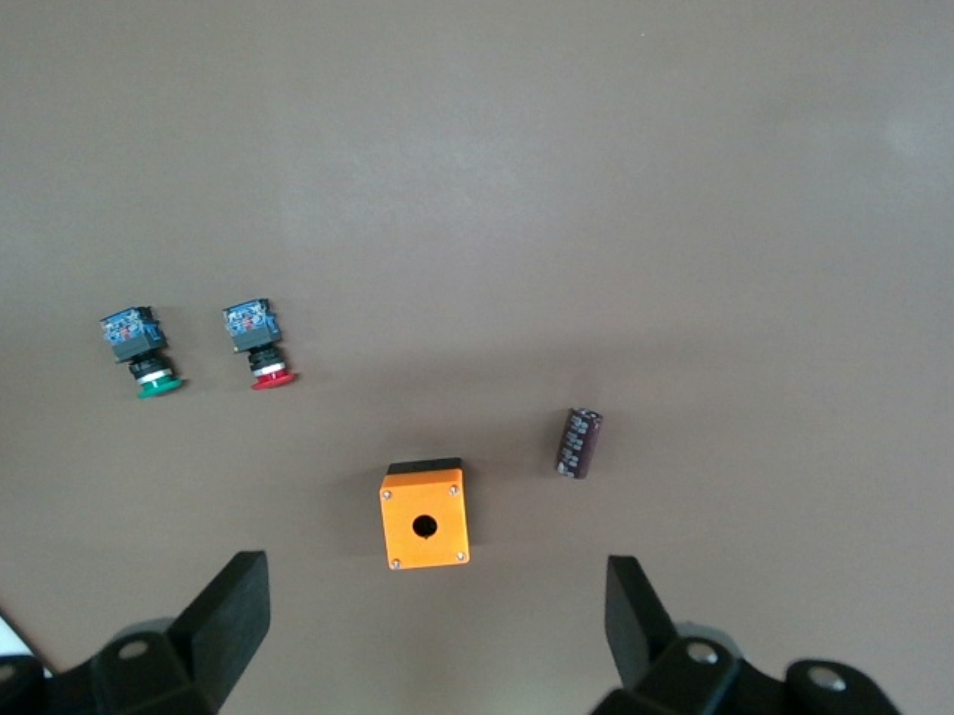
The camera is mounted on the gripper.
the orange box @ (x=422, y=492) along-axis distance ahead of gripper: 33.0 cm.
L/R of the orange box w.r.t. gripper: Left.
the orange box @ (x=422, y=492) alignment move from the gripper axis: Left: 3.7 cm; down: 9.4 cm.
